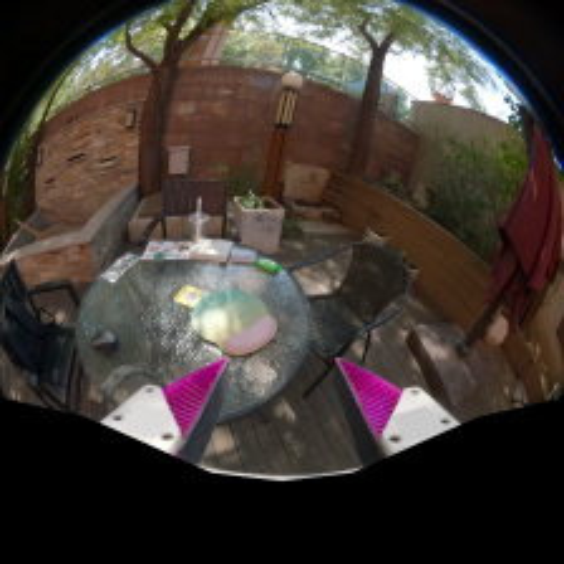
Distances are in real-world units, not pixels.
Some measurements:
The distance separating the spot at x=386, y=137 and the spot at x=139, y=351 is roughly 17 ft.
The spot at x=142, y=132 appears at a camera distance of 7 ft.
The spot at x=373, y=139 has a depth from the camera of 12 ft.
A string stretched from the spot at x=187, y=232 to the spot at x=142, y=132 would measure 6 ft.
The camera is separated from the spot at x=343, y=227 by 12 ft.
